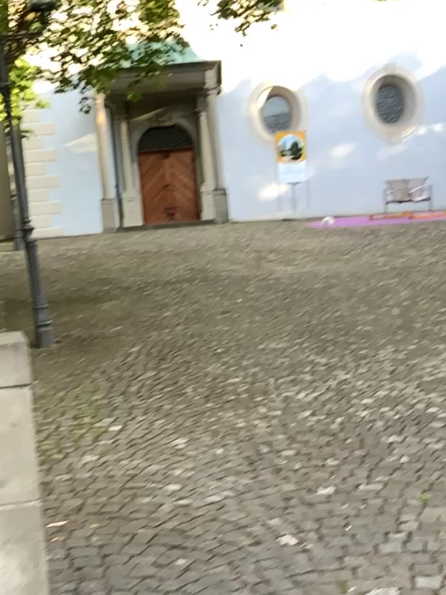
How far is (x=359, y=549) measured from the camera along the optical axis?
3258 mm

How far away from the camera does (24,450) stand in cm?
253

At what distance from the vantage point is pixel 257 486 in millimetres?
4062

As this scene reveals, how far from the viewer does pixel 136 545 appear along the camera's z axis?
3.50 metres

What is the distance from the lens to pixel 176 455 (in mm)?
4653

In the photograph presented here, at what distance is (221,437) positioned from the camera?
4.90m
